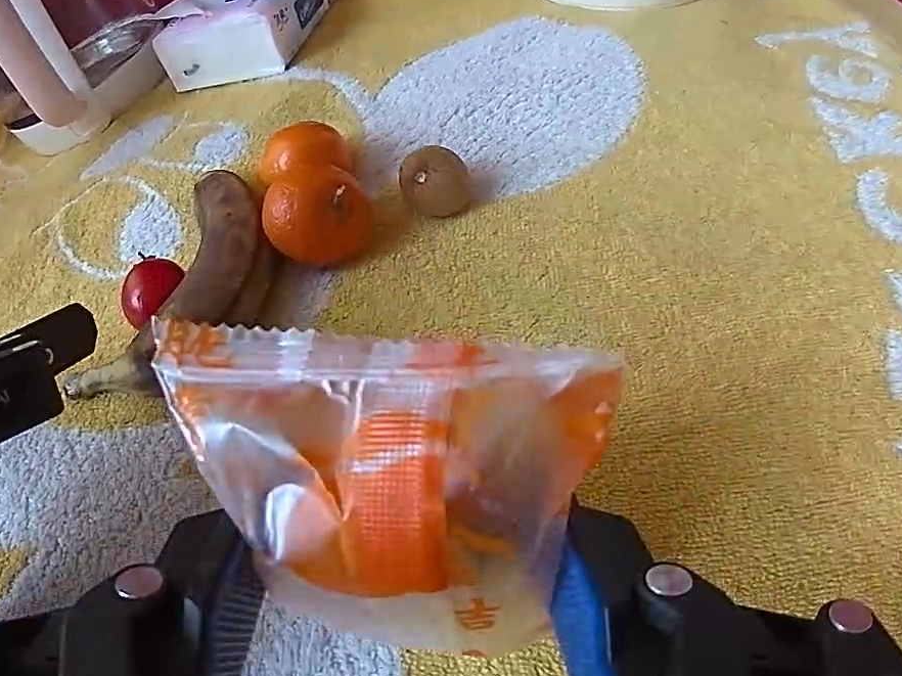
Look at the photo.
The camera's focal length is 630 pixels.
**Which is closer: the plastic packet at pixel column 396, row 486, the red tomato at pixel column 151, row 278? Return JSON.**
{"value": "plastic packet"}

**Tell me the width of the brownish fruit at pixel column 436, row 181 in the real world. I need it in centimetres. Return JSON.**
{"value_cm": 2.6}

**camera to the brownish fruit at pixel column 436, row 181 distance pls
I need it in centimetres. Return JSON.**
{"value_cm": 22.4}

